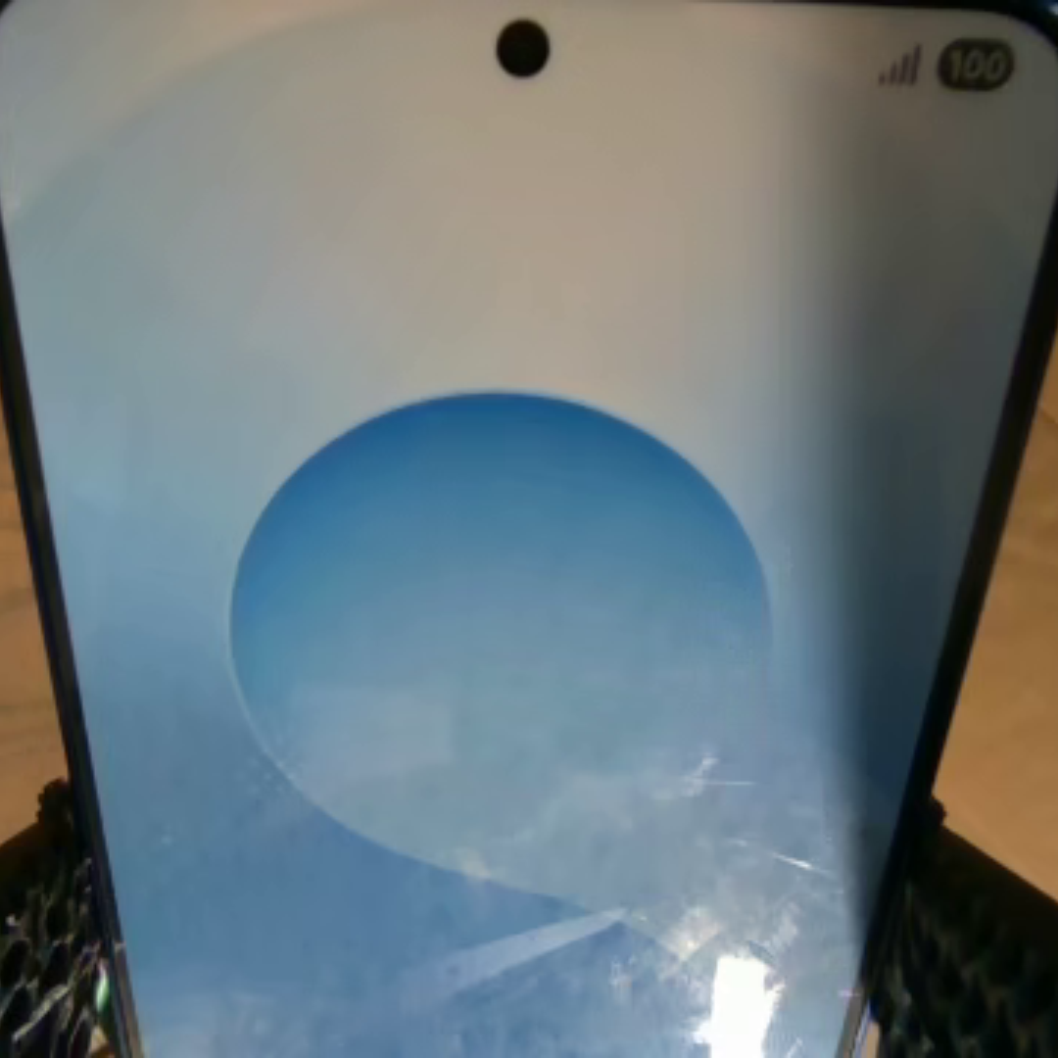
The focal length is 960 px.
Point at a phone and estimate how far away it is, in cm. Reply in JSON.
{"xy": [527, 304], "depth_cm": 6.7}
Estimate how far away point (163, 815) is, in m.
0.085
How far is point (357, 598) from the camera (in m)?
0.077
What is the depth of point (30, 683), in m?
0.251
